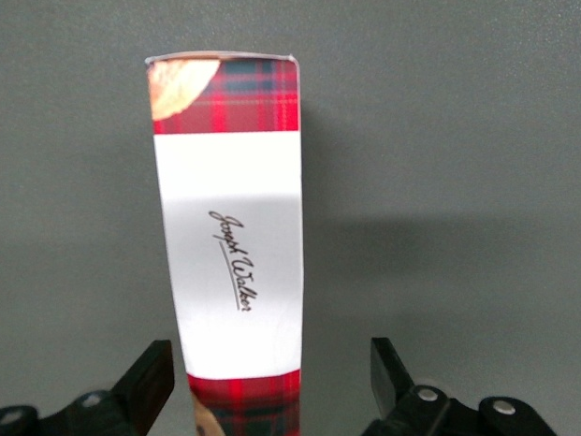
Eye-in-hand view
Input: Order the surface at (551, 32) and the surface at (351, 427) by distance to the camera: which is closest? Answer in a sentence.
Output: Comparing how far the surface at (551, 32) and the surface at (351, 427) are from the camera, the nearer is the surface at (551, 32).
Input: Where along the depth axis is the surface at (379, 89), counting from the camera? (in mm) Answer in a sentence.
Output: Looking through the camera, the surface at (379, 89) is about 172 millimetres away.
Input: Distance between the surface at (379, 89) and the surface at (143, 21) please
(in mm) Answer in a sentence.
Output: The surface at (379, 89) and the surface at (143, 21) sit about 113 millimetres from each other.
